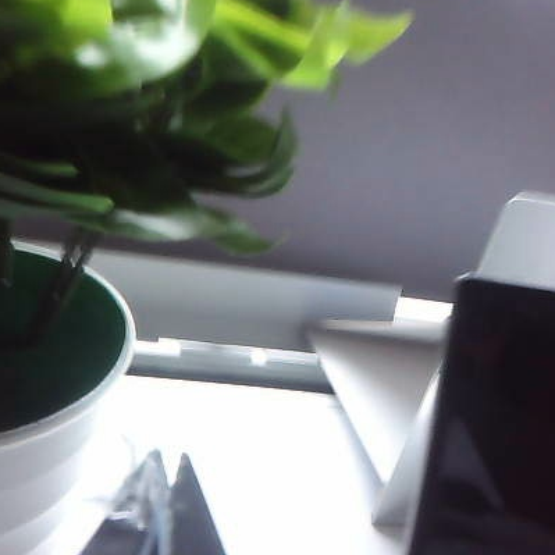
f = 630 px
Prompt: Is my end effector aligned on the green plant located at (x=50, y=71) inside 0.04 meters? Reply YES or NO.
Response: NO

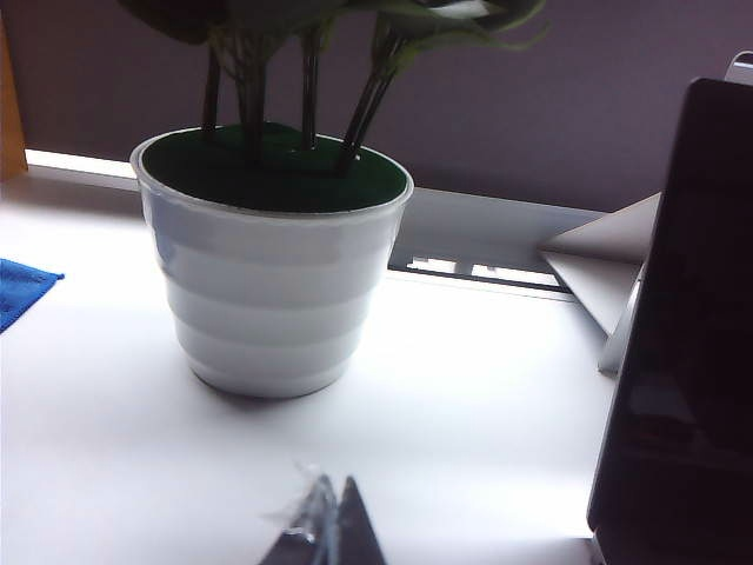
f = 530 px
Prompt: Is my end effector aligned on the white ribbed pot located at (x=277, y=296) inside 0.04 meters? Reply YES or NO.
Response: NO

